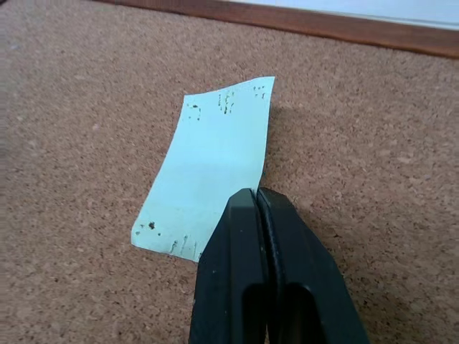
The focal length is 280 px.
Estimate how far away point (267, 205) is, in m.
0.086
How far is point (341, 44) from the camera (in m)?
0.142
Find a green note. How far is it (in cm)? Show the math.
Pixel: (207, 168)
Opposite edges: (176, 255), (244, 82)
Span in pixels = √((244 - 176)² + (255 - 82)²) = 186 px
Actual span ≈ 8.0 cm
Depth = focal length · actual span / span in pixels = 280 · 8.0 / 186 = 12.0 cm
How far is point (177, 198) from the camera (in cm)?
11.2
